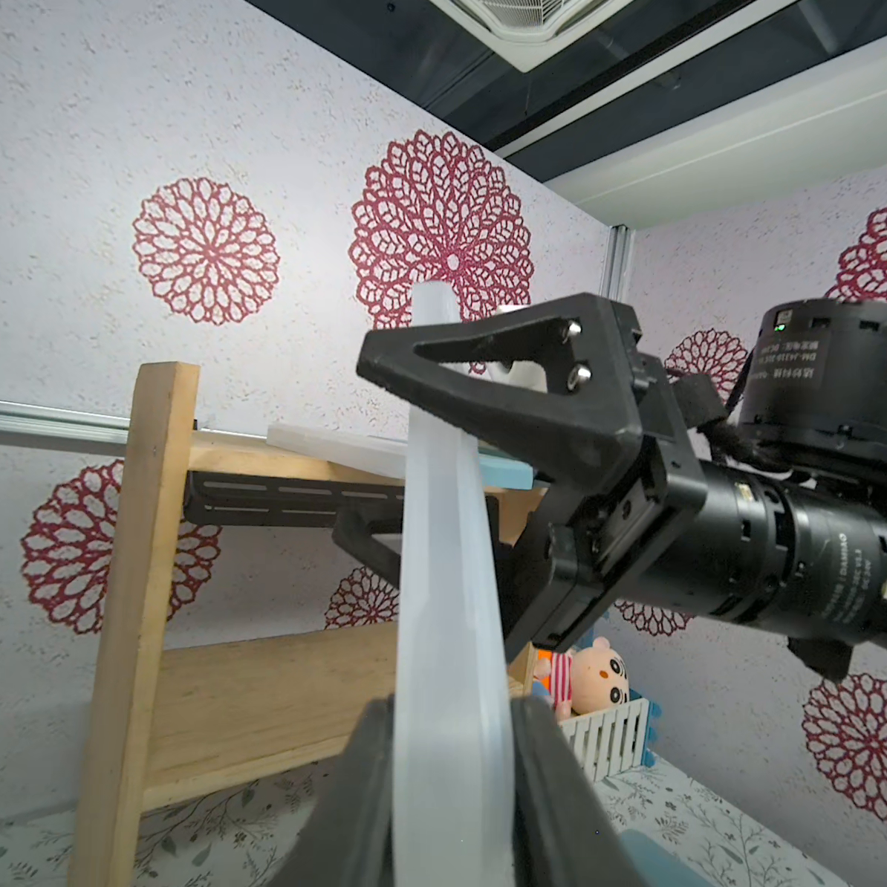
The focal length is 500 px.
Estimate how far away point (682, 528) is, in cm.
13.8
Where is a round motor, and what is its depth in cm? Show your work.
Position in the image: (787, 561)
Endpoints: (753, 625), (787, 484)
Apparent size = sqrt((787 - 753)^2 + (625 - 484)^2) = 145 px
Physical size: about 4.8 cm
Depth = focal length * physical size / apparent size = 500 * 4.8 / 145 = 16.6 cm
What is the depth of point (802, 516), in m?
0.168
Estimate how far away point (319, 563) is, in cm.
77.0
